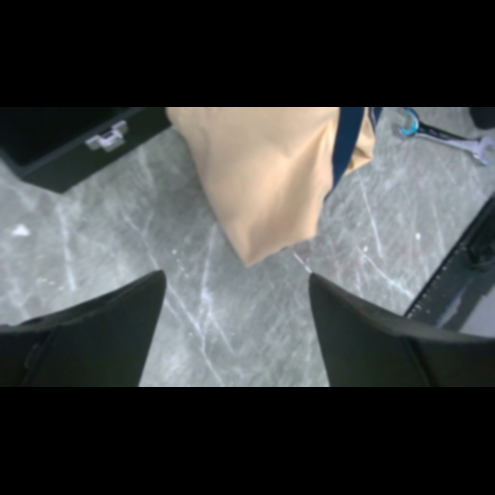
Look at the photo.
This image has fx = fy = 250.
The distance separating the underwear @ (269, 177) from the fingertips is 9.4 cm.
